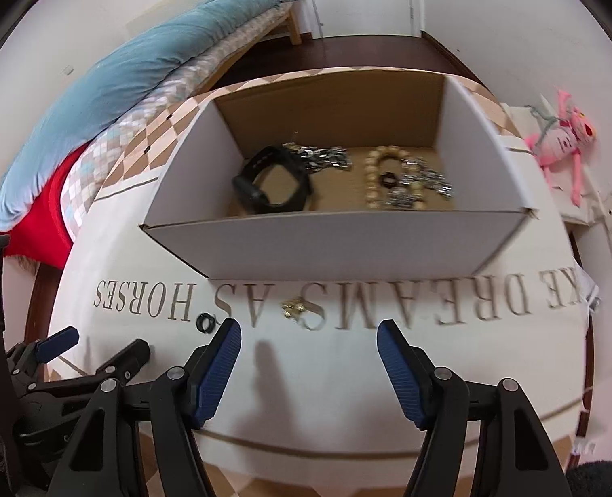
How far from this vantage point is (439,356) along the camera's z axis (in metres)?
0.114

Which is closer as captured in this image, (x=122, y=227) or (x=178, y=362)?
(x=178, y=362)

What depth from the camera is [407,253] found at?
0.108 m

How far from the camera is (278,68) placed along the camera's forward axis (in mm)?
1342

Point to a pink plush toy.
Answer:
(565, 138)

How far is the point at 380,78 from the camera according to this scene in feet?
0.446

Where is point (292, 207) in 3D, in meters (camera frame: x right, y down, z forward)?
(-0.008, -0.026, 0.156)

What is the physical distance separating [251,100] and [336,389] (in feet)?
0.655

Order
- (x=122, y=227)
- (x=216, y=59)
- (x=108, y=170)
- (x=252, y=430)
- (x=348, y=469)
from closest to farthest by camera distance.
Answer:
(x=348, y=469)
(x=252, y=430)
(x=122, y=227)
(x=108, y=170)
(x=216, y=59)

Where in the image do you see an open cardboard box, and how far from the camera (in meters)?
(335, 243), 0.105 meters

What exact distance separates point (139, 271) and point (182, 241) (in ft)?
0.378

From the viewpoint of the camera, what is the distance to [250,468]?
0.333 feet

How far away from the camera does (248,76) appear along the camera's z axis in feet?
4.517

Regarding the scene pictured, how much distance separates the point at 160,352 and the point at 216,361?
10.8 centimetres

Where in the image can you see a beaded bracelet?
(375, 178)

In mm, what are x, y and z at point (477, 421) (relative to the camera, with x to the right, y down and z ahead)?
(98, 97, 89)

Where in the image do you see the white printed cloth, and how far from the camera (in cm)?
(351, 368), 12.2 cm

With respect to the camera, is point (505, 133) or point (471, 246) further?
point (505, 133)

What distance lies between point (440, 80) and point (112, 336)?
1.087 feet

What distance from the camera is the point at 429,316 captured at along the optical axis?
126 mm

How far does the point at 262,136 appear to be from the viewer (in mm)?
189

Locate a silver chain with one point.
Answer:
[327,156]

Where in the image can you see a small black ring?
(205, 322)
